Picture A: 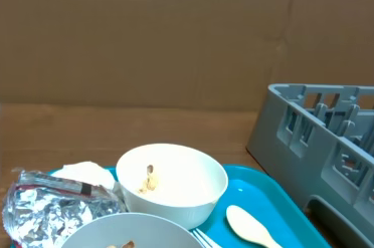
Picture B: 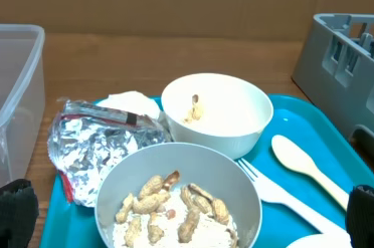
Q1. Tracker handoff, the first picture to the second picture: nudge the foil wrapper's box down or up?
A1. up

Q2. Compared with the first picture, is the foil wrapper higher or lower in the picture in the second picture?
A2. higher

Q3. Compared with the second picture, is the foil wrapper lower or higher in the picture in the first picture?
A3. lower

